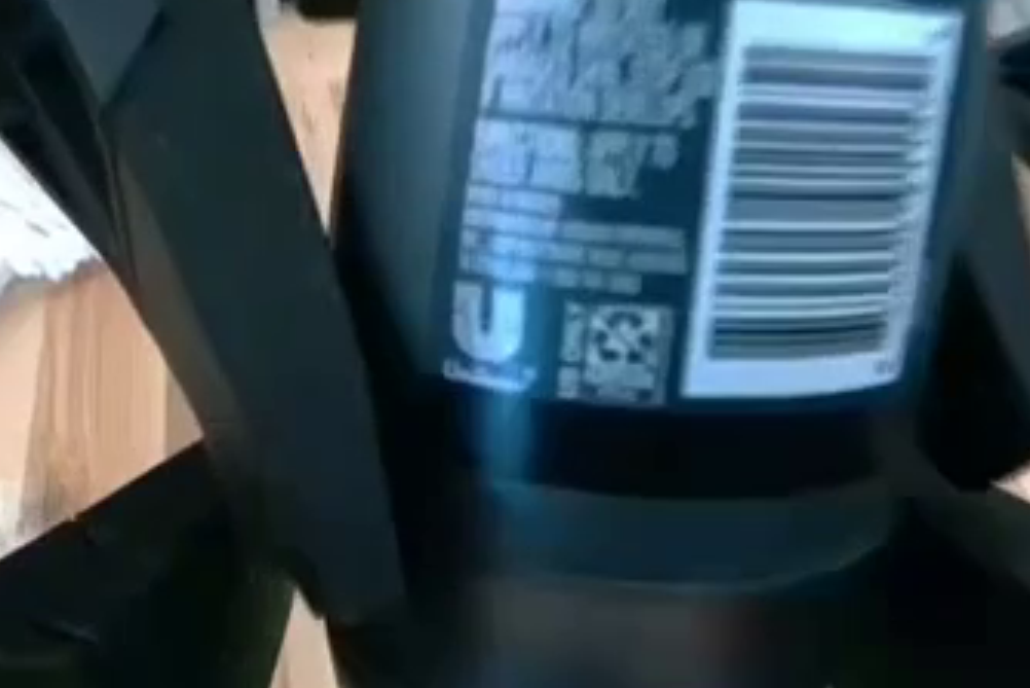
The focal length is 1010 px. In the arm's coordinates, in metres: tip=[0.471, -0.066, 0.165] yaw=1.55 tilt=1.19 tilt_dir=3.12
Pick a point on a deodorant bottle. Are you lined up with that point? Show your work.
Deodorant bottle: at (692, 171)
Spot straight below the gripper: below the image
Error right in the image ≈ 0.004 m
Error up in the image ≈ -0.019 m, ignoring height (the point only appears above the landing spot because of the viewpoint)
Image right, in the arm's axes = (cos(yaw), sin(yaw)) = (cos(1.55), sin(1.55)) = (0.021, 1.000)
Image up, in the arm's axes = (-sin(yaw), cos(yaw)) = (-1.000, 0.021)
Move = error right · image right + error up · image up = 0.004 · (0.021, 1.000) + (-0.019) · (-1.000, 0.021) = (0.019, 0.004) m
New position = tip + move = (0.471, -0.066) + (0.019, 0.004) = (0.490, -0.062) m
Length of the move = √(0.019² + 0.004²) = 0.019 m
Lined up (within 0.02 m)? 0.019 < 0.02, so yes
